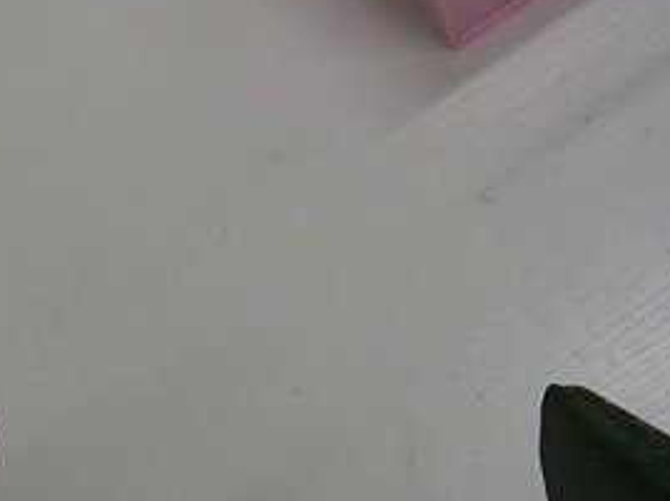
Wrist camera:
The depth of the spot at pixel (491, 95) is fourteen inches.
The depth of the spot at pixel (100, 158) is fifteen inches.
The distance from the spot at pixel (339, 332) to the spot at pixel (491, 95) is four inches.
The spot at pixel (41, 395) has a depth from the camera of fourteen inches.
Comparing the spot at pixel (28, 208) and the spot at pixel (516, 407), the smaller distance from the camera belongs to the spot at pixel (516, 407).
